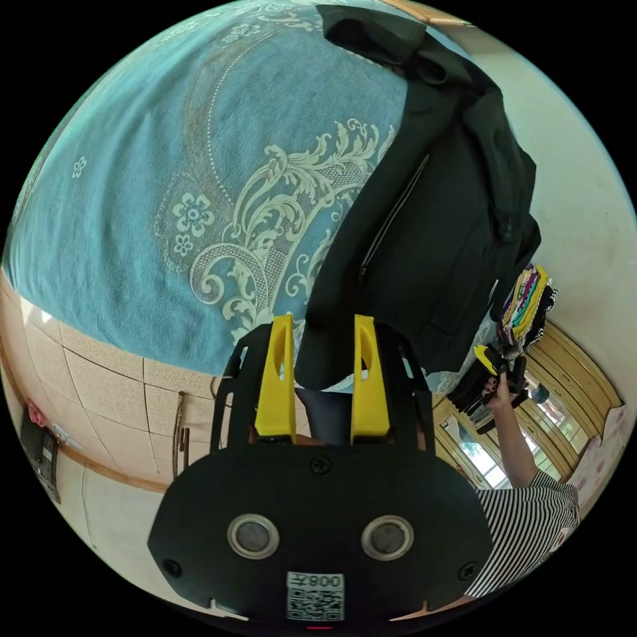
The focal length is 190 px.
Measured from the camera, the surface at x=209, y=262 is 15.9 centimeters away.
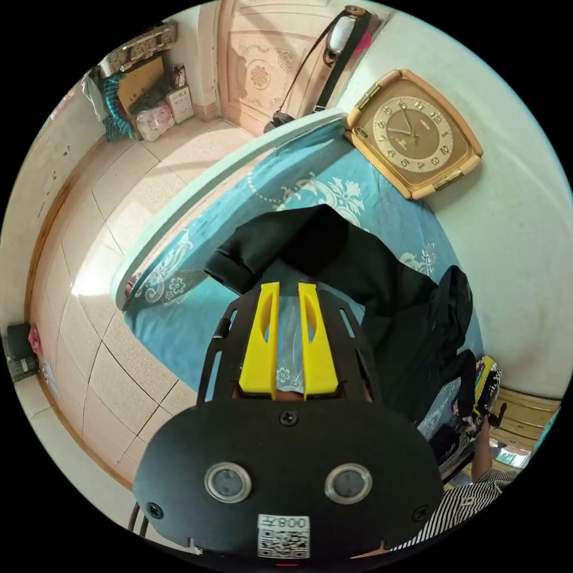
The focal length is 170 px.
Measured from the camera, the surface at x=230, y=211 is 40.3 centimeters away.
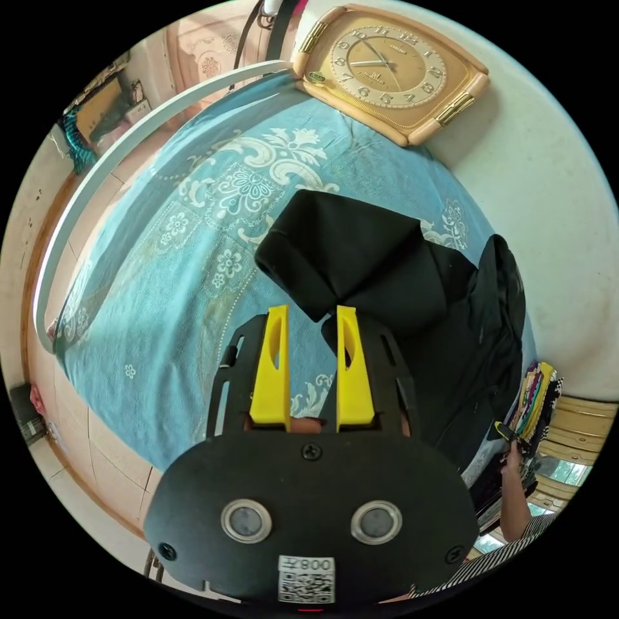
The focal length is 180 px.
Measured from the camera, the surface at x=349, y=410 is 6.5 centimeters away.
